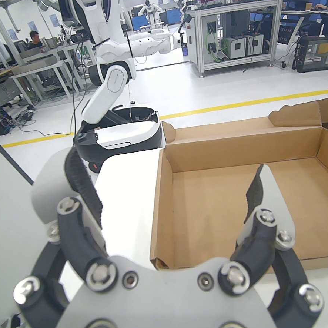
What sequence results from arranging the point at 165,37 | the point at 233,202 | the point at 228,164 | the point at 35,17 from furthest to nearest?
the point at 35,17, the point at 165,37, the point at 228,164, the point at 233,202

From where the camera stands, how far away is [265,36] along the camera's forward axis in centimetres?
258.5

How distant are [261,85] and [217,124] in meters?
2.146

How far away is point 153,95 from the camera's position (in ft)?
8.402

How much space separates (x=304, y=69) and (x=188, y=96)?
169.4cm

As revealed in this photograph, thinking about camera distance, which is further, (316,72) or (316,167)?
(316,72)

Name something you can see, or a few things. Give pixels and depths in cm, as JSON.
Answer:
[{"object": "cardboard box", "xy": [306, 196], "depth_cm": 28.5}, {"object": "white counter", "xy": [129, 196], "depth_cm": 36.5}]

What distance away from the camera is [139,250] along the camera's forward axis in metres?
0.286

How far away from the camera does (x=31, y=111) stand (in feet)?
9.643

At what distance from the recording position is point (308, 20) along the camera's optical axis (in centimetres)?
249.7

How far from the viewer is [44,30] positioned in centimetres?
398.1

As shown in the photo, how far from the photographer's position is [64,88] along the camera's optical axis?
2.995 metres

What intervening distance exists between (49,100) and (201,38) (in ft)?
9.360

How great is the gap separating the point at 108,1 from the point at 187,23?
2312mm

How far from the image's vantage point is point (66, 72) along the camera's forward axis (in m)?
3.051

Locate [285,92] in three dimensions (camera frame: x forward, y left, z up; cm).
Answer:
(198.5, -144.5, 84.2)

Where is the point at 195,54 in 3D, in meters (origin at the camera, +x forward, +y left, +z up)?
(2.679, -0.492, 1.722)

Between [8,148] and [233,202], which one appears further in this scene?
[8,148]
